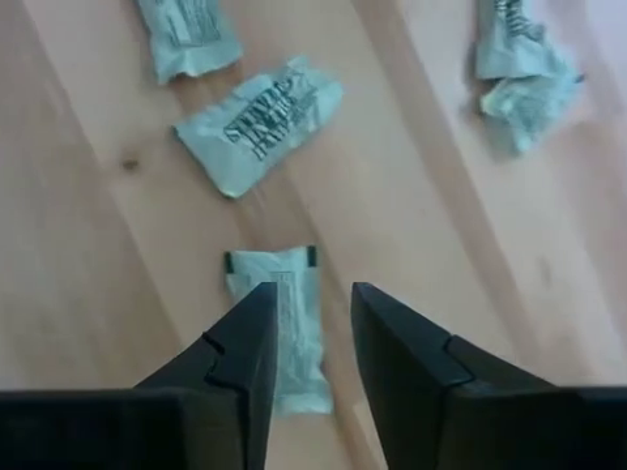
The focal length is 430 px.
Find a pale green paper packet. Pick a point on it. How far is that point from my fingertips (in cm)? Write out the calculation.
Where the fingertips would meet: at (324, 305), depth ~ 10.9 cm
Pale green paper packet: at (241, 136), depth ~ 14.3 cm
Ahead = object depth - fingertip depth = 14.3 - 10.9 = 3.4 cm
Right of the fingertips ~ -2.5 cm
Down from the fingertips ~ -5.1 cm
Distance = sqrt(ahead**2 + right**2 + down**2) = sqrt(3.4**2 + (-2.5)**2 + (-5.1)**2) = 6.6 cm
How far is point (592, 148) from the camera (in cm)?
19.7
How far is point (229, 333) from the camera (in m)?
0.077
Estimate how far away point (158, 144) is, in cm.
14.2
